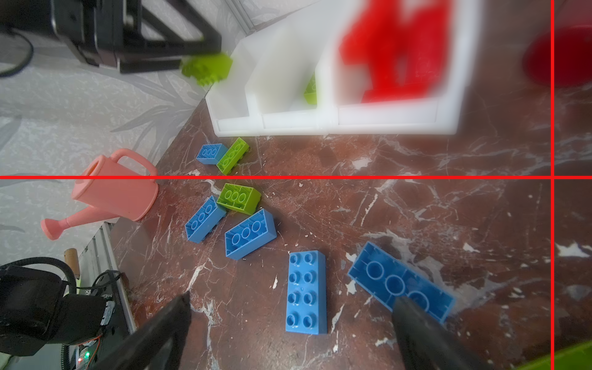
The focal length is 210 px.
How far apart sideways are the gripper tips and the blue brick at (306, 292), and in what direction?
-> Right: 18 millimetres
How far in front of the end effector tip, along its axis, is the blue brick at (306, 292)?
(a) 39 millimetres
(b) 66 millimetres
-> b
